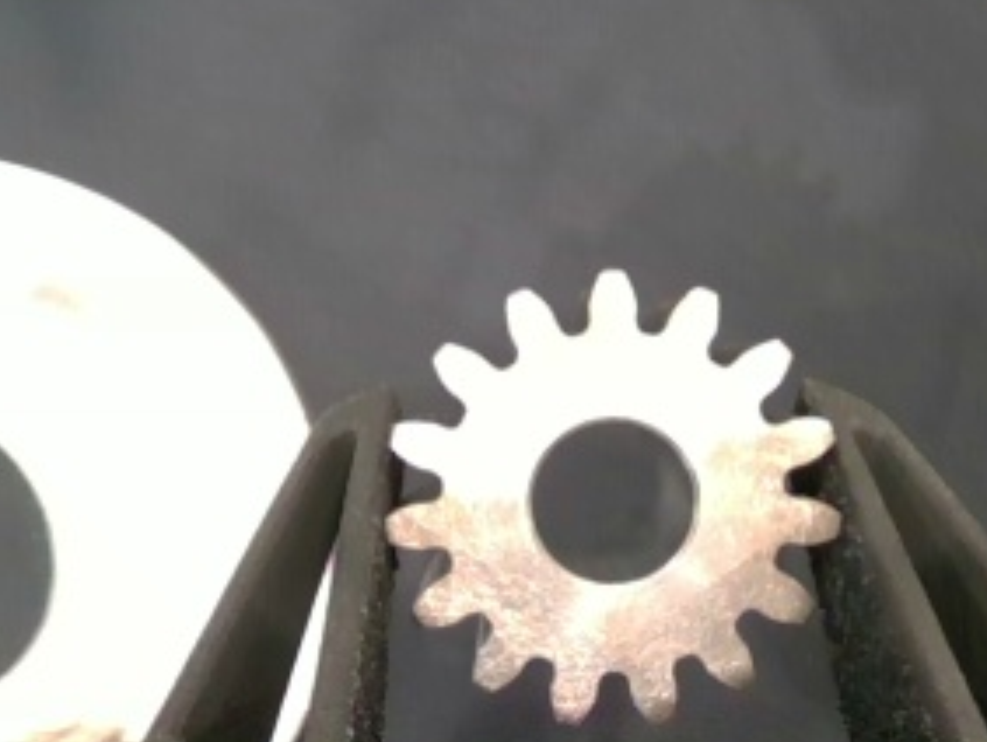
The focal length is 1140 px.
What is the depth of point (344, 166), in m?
0.195
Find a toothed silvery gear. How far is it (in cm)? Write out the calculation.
Pixel: (617, 372)
Edge pixels: (614, 271), (614, 670)
Span in the image = 670 - 271 = 399 px
Physical span ≈ 3.6 cm
Depth = focal length × physical span / span in the image = 1140 × 3.6 / 399 = 10.3 cm
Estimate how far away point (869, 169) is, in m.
0.189
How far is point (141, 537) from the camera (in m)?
0.196
